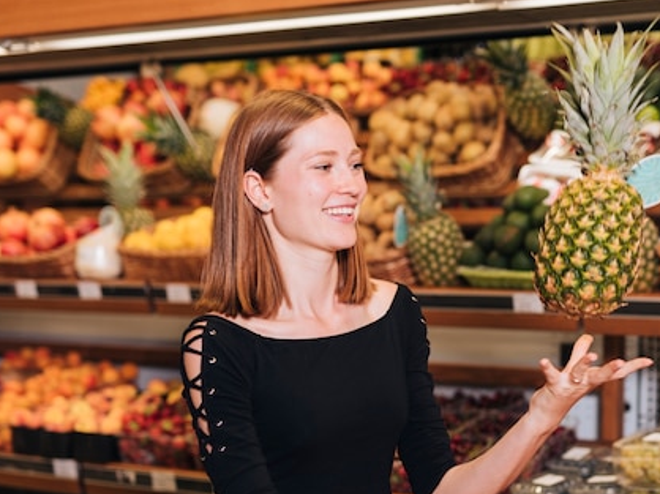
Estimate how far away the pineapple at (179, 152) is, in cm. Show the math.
Edge pixels: (144, 129), (212, 163)
Physical size: about 28.2 cm
Apparent size = sqrt((212 - 144)^2 + (163 - 129)^2) = 76 px
Focal length: about 1050 px
Distance from the camera = focal length * physical size / apparent size = 1050 * 28.2 / 76 = 389.6 cm
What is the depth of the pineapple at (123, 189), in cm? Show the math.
Edge pixels: (105, 147), (126, 235)
Physical size: about 33.1 cm
Apparent size = sqrt((126 - 105)^2 + (235 - 147)^2) = 90 px
Distance from the camera = focal length * physical size / apparent size = 1050 * 33.1 / 90 = 386.2 cm
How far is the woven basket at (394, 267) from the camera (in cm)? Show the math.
Edge pixels: (367, 267), (411, 268)
Physical size: about 13.2 cm
Apparent size = sqrt((411 - 367)^2 + (268 - 267)^2) = 44 px
Distance from the camera = focal length * physical size / apparent size = 1050 * 13.2 / 44 = 315.0 cm
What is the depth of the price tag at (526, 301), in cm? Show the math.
Edge pixels: (511, 304), (543, 304)
Physical size: about 8.6 cm
Apparent size = 543 - 511 = 32 px
Distance from the camera = focal length * physical size / apparent size = 1050 * 8.6 / 32 = 282.2 cm
